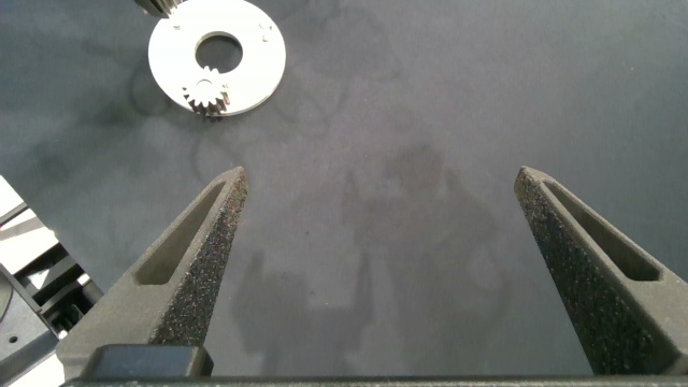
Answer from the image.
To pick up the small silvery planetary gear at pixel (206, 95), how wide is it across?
The small silvery planetary gear at pixel (206, 95) is approximately 4.0 cm in width.
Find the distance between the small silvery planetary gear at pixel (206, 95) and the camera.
The z-distance from the camera to the small silvery planetary gear at pixel (206, 95) is 34.4 cm.
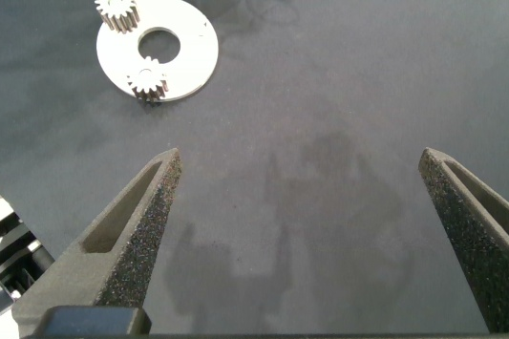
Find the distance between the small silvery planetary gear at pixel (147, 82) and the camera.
The z-distance from the camera to the small silvery planetary gear at pixel (147, 82) is 34.4 cm.
